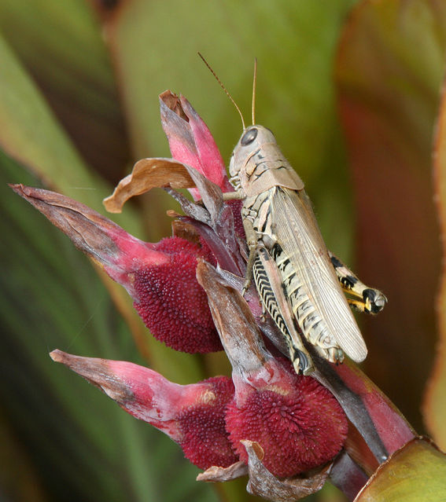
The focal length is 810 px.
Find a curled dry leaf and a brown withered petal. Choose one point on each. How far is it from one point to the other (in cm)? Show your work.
Curled dry leaf: at (149, 181), depth ≈ 11.5 cm
Brown withered petal: at (74, 220), depth ≈ 11.5 cm
Difference across the image ≈ 1.2 cm
Depth difference = 11.5 − 11.5 = 0.0 cm
Straight-line distance = √(difference across the image² + depth difference²) = √(1.2² + 0.0²) = 1.2 cm
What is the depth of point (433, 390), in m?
0.169
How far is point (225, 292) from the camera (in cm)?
10.9
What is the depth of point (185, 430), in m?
0.114
